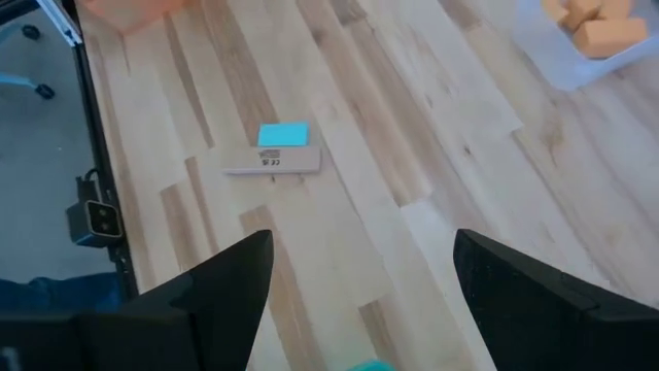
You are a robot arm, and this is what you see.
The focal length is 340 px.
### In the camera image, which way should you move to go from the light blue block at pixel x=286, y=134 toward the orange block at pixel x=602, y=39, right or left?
right

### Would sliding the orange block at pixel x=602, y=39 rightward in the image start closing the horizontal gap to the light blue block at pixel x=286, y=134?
no

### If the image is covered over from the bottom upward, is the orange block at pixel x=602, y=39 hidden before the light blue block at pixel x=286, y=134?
no

